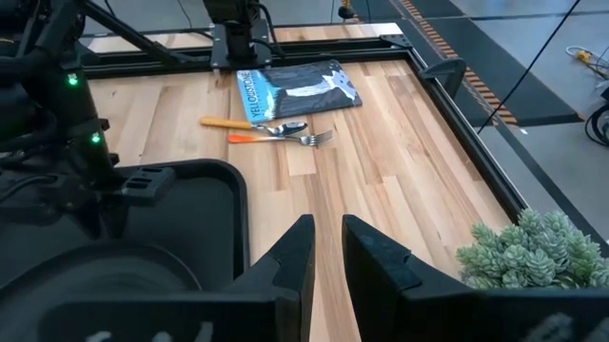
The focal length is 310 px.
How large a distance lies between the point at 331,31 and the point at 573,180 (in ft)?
5.542

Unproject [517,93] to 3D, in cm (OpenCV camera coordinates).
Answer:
(153.9, -56.7, 217.3)

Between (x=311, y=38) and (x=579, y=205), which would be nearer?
(x=311, y=38)

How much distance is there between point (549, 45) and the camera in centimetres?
267.7

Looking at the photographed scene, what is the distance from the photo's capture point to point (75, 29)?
262mm

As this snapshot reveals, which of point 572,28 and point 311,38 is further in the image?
point 572,28

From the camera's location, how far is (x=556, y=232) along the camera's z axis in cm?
27.3

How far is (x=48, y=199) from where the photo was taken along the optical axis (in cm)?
26.0

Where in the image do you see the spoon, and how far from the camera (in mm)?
(258,124), 544 mm

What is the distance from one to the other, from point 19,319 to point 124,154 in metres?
0.253

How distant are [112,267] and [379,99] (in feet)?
1.705

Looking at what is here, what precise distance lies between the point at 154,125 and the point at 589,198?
2.036 meters

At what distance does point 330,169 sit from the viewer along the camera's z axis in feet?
1.594

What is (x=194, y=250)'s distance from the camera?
15.32 inches

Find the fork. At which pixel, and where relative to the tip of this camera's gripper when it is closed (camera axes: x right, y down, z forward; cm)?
(303, 139), offset (-0.7, -7.6, 41.5)

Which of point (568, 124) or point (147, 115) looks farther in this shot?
point (568, 124)

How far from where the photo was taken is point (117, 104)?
580 mm

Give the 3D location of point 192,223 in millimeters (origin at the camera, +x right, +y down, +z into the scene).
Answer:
(-146, 68, 414)

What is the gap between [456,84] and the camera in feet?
2.162
